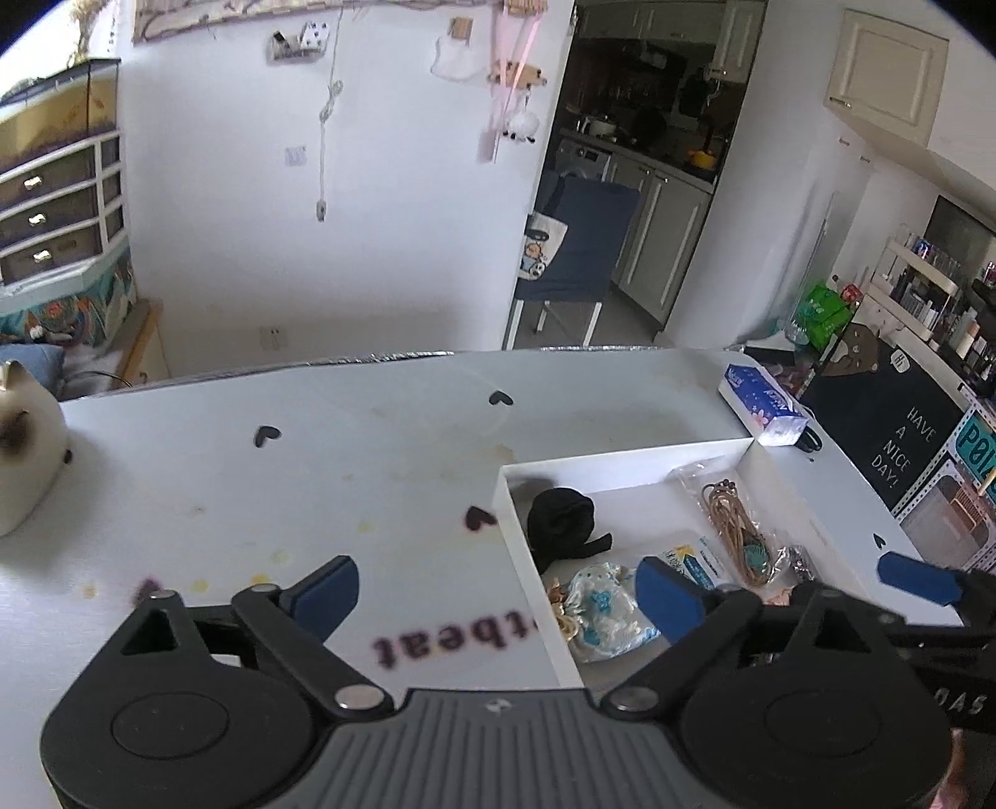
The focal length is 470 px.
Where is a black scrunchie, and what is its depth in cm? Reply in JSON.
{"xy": [561, 515], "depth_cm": 36.2}
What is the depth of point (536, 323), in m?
2.06
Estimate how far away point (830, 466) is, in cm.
55.0
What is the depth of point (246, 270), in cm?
105.2
